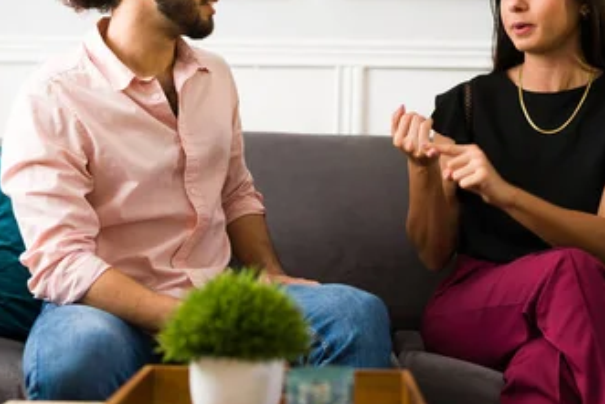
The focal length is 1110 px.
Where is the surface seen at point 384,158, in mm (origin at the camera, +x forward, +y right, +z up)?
(2503, 185, 99)

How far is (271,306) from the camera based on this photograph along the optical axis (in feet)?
3.80

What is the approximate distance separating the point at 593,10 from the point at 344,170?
2.12ft

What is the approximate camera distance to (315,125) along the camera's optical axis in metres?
2.89

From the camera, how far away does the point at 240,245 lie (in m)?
2.17

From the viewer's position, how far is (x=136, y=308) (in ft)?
5.72

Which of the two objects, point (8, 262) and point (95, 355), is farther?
point (8, 262)

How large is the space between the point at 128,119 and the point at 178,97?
0.13 m

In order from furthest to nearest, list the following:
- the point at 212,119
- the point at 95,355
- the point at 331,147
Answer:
the point at 331,147
the point at 212,119
the point at 95,355

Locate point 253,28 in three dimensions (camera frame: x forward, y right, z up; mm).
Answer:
(2867, -128, 449)

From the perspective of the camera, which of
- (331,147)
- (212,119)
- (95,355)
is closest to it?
(95,355)

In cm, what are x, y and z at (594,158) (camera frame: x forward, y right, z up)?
(215, 57, 9)

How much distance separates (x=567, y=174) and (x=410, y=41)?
80 cm

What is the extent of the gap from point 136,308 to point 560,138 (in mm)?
936

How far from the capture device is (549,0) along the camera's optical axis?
2185 mm

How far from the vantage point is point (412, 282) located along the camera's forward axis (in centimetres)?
241

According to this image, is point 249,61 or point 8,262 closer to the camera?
point 8,262

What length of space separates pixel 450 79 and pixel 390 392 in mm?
1664

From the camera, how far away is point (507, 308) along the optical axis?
6.32 feet

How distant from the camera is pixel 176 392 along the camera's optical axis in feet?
4.28

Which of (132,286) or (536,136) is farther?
(536,136)

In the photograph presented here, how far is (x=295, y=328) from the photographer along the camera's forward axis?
1.18m

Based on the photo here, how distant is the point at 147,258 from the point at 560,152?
2.73 feet
